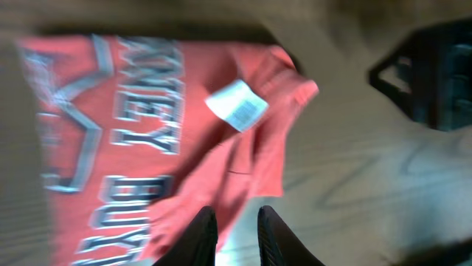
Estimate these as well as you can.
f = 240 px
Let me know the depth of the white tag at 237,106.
about 19.1 centimetres
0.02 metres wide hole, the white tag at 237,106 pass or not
no
